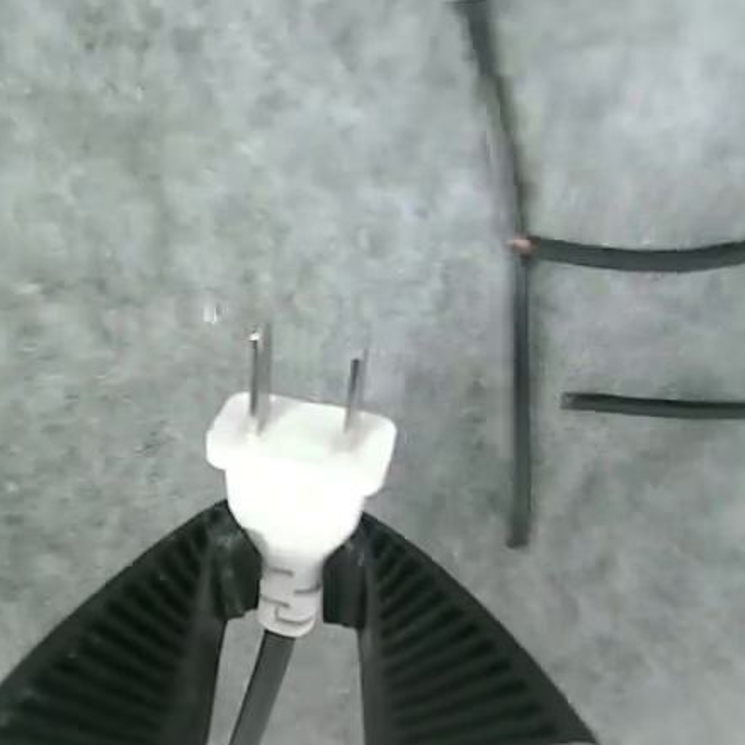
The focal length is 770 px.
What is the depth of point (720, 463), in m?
0.190
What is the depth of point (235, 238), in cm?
16.0
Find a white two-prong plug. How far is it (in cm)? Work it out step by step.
Pixel: (301, 463)
Endpoints: (206, 444), (362, 513)
Size in pixels = sqrt((362 - 206)^2 + (513 - 444)^2) = 171 px
Physical size: about 2.6 cm
Distance = focal length * physical size / size in pixels = 770 * 2.6 / 171 = 11.7 cm
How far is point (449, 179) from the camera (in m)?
0.157
